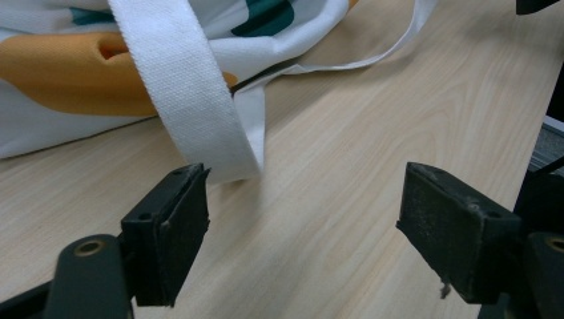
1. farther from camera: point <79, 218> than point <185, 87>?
Yes
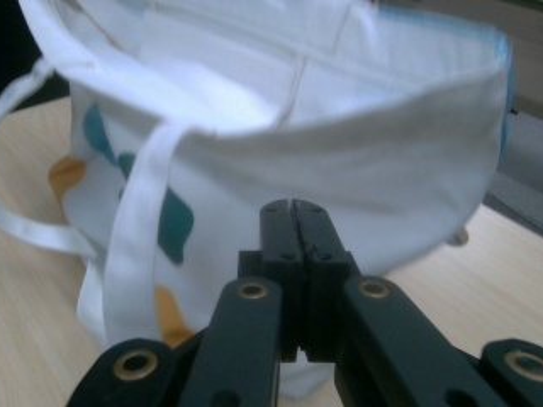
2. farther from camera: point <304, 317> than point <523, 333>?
No
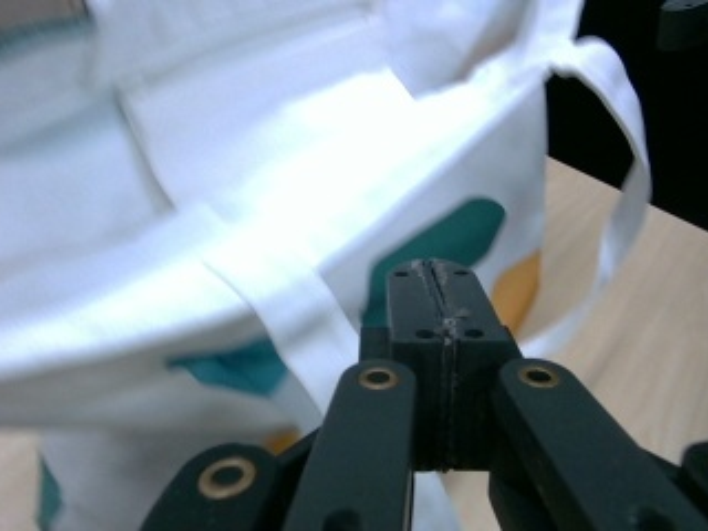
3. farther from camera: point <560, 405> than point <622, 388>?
No
